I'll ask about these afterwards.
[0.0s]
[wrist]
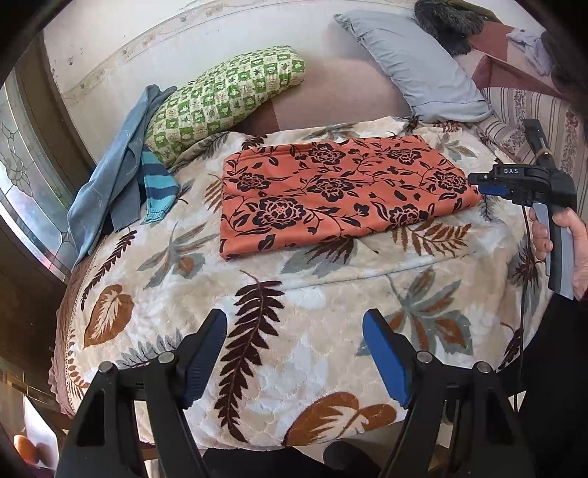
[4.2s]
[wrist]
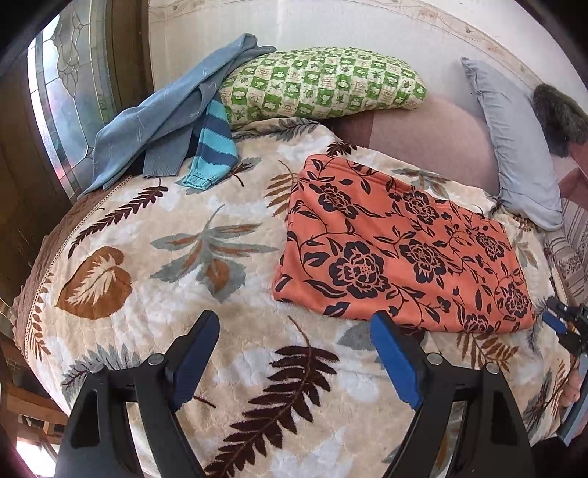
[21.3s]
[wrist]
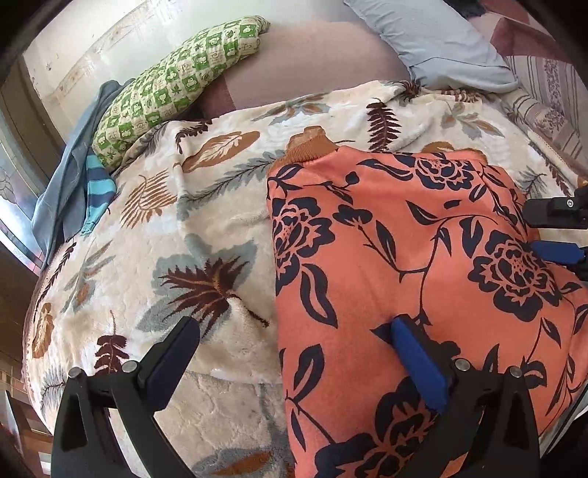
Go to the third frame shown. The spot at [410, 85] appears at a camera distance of 0.34 metres.
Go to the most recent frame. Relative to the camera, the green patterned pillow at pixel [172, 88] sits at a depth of 0.35 metres.
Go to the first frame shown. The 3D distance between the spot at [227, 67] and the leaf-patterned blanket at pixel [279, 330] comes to 0.73 metres.
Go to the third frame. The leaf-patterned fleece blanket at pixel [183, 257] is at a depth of 0.22 metres.
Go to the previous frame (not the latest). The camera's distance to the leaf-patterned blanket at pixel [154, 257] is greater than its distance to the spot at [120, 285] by 0.04 metres.
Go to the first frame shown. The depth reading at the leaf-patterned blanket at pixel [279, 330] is 0.25 metres.
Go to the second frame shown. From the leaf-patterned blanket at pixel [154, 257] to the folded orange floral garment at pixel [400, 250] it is 0.33 metres.
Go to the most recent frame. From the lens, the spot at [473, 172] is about 0.14 metres away.
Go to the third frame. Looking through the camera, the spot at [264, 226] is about 0.22 metres away.
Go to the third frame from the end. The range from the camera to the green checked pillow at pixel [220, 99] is 0.48 metres.
